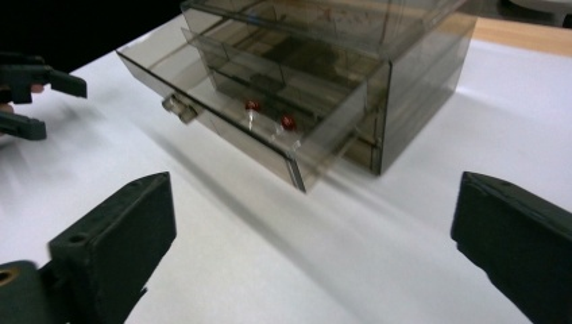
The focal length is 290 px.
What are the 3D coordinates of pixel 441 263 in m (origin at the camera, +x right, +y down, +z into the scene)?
(0.099, 0.065, 0.185)

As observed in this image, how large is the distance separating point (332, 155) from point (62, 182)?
0.982 feet

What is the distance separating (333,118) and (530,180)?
0.167 metres

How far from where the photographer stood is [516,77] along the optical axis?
0.285m

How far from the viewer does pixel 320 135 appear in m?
0.151

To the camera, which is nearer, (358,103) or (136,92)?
(358,103)

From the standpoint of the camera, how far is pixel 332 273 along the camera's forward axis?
0.638 feet

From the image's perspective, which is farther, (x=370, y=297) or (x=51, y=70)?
(x=51, y=70)

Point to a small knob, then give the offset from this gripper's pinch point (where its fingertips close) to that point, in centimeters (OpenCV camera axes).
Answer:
(177,107), offset (-8.6, -4.5, 9.7)

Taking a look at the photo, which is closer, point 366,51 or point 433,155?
point 366,51

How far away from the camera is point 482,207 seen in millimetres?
78

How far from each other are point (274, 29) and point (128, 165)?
0.678 feet

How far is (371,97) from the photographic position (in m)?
0.175

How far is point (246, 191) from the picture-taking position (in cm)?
25.5

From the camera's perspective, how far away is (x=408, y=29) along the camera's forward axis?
18.1 cm

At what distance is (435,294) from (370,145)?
0.105 m

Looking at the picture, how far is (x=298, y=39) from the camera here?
0.680 feet

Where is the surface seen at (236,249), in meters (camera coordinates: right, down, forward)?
(-0.036, 0.065, 0.219)
